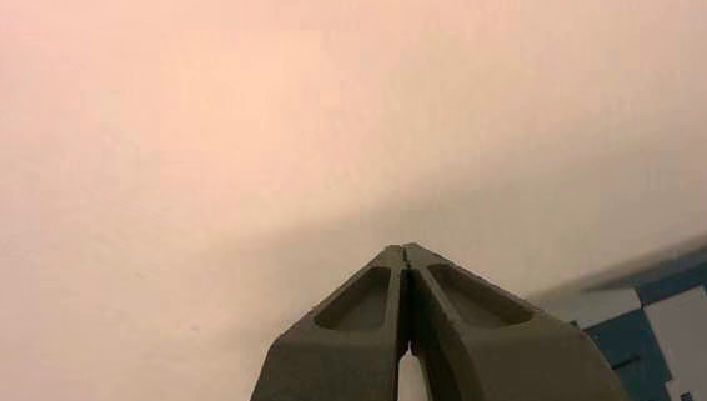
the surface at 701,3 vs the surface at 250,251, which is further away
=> surface at 701,3
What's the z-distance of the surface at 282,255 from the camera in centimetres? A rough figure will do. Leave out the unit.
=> 36
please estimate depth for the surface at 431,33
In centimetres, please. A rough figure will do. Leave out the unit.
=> 40
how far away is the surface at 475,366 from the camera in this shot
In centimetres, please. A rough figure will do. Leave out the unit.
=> 8
